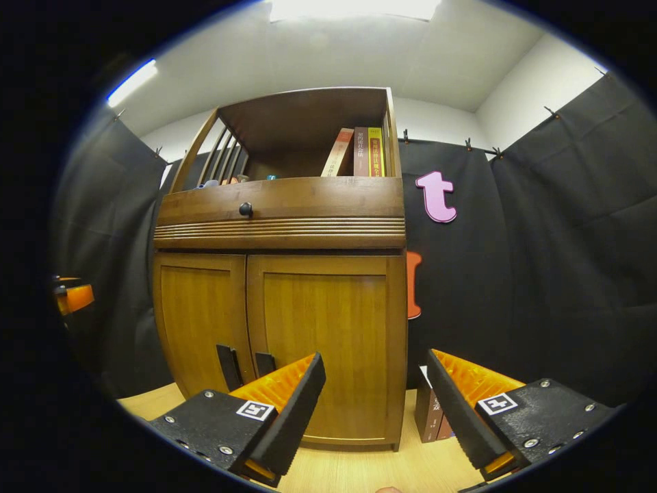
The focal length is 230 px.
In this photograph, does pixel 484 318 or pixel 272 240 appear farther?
pixel 484 318

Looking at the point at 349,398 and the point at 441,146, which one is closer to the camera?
the point at 349,398

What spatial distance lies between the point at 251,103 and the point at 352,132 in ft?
1.334

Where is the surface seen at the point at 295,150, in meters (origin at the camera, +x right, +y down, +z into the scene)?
(-0.164, -0.490, 0.911)

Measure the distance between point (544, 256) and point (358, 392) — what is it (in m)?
0.936

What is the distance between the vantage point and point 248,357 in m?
0.365

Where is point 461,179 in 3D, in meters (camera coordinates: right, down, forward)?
(0.685, -0.412, 0.951)

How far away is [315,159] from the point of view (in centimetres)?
88.4

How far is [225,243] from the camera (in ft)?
1.279

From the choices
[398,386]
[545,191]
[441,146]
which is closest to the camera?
[398,386]

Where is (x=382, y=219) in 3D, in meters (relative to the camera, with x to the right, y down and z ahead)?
(0.091, -0.053, 0.365)

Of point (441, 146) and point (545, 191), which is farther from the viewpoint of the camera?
point (441, 146)

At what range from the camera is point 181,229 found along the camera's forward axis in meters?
0.412

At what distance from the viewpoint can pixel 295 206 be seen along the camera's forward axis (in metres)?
0.390

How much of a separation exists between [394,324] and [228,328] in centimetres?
32.1

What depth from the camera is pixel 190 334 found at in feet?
1.285

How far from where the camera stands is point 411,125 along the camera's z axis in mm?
1757

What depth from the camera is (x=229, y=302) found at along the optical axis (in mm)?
390

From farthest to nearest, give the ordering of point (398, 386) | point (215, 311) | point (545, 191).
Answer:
point (545, 191)
point (215, 311)
point (398, 386)

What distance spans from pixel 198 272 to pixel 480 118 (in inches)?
115.78

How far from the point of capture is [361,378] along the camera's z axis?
325 millimetres

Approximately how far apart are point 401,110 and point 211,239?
2.395 meters

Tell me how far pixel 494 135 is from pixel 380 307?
236.9cm
